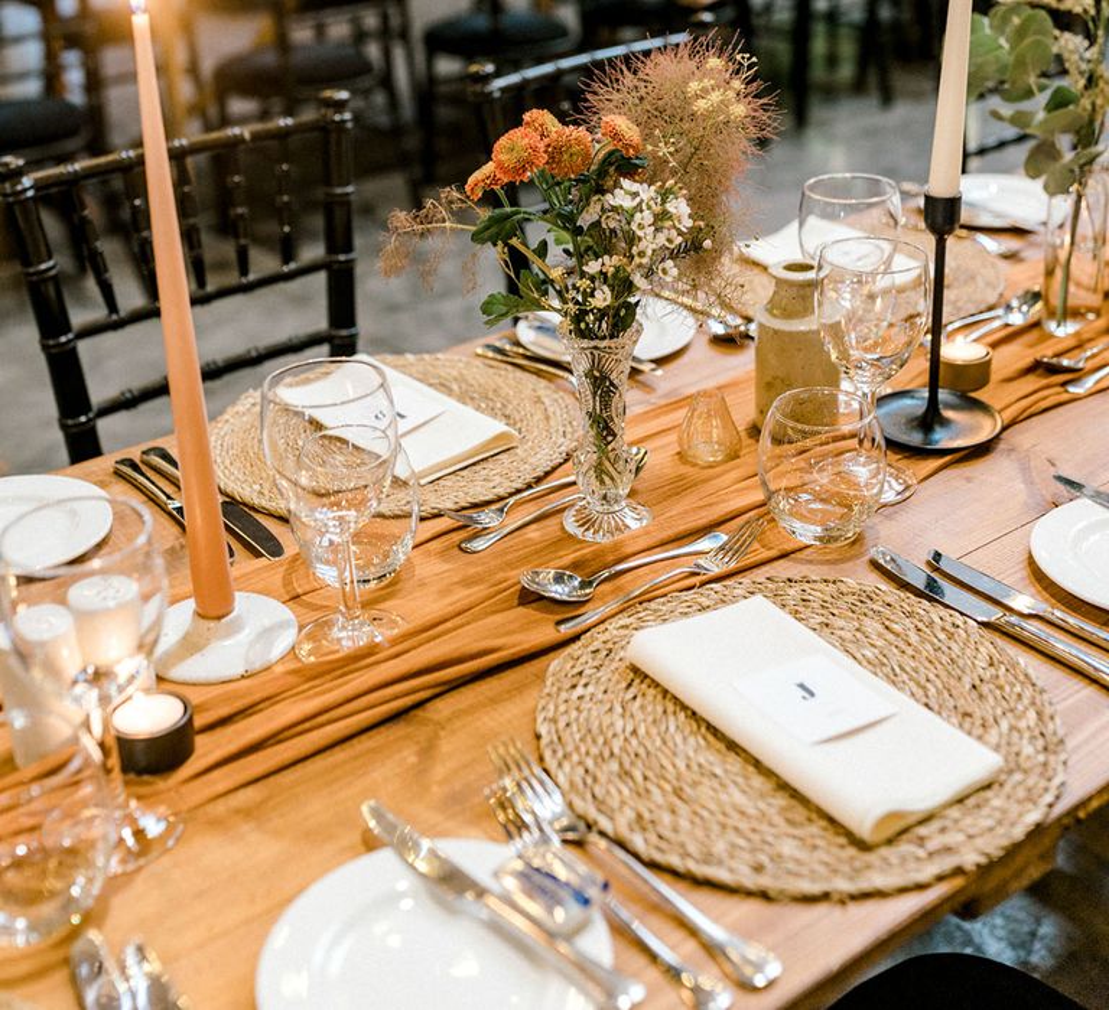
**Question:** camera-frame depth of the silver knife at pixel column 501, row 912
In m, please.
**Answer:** Approximately 1.12 m.

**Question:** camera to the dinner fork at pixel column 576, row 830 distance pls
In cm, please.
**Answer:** 118 cm from the camera.

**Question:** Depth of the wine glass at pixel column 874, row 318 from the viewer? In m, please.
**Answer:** Close to 1.50 m.

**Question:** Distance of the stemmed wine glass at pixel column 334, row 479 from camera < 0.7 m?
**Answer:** nope

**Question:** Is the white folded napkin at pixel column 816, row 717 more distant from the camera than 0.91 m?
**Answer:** yep

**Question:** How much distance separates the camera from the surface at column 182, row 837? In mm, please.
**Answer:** The surface at column 182, row 837 sits about 1197 mm away.

